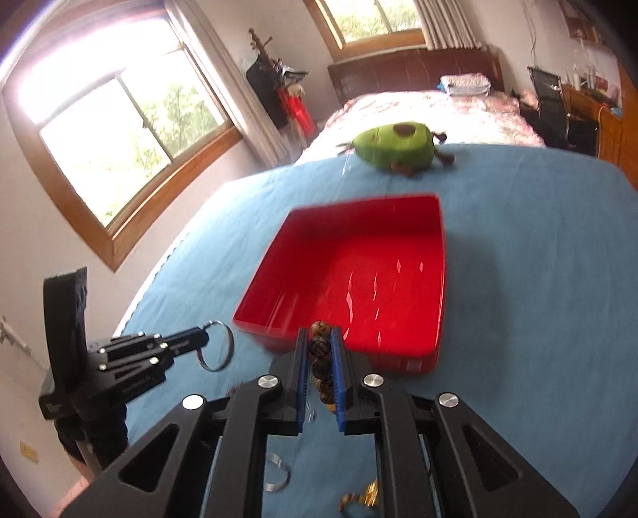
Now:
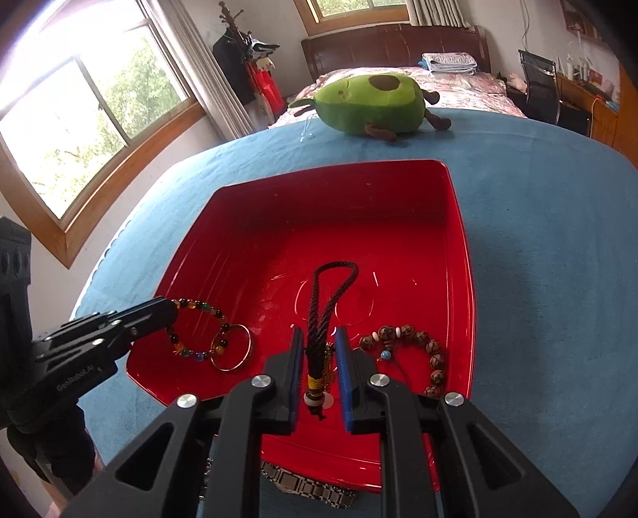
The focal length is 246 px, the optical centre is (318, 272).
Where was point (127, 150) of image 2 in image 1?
[171, 167]
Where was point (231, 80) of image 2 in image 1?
[265, 105]
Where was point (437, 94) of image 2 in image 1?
[445, 133]
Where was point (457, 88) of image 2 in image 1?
[473, 110]
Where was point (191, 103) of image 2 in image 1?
[229, 126]
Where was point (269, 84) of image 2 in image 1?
[300, 110]
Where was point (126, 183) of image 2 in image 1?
[171, 198]
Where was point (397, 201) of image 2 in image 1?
[412, 220]
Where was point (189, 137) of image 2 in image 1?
[229, 158]
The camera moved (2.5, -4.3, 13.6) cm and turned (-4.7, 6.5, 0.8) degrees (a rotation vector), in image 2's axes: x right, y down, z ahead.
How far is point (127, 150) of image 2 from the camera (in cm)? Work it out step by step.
Match in image 1: (171, 167)
Lens distortion: too large to triangulate
Depth ~ 104.1 cm
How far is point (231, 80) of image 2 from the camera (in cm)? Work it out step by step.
Match in image 1: (265, 105)
Lens distortion: too large to triangulate
Depth ~ 148.5 cm
